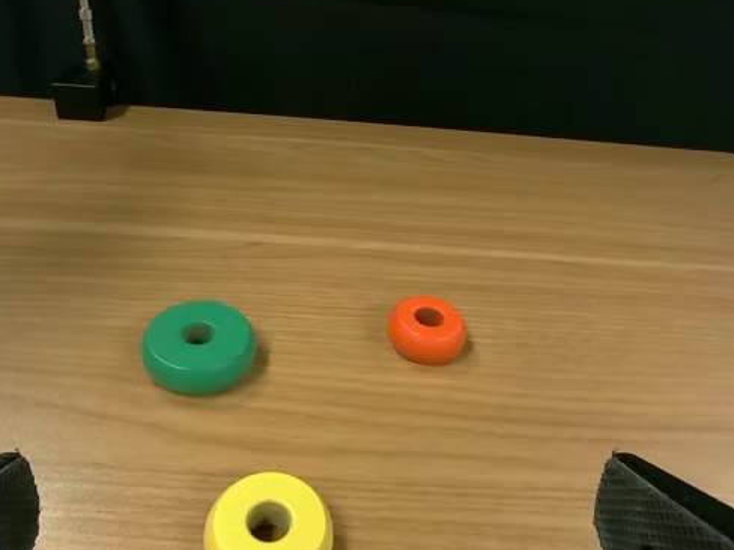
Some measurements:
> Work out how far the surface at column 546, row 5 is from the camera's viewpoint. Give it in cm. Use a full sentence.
The distance between the lens and the surface at column 546, row 5 is 65.6 cm.
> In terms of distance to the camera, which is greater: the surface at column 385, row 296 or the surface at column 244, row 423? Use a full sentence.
Between the surface at column 385, row 296 and the surface at column 244, row 423, the one lying at greater depth is the surface at column 385, row 296.
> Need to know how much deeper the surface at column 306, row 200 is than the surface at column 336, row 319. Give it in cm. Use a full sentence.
Along the optical axis, the surface at column 306, row 200 is offset behind the surface at column 336, row 319 by 11.1 cm.
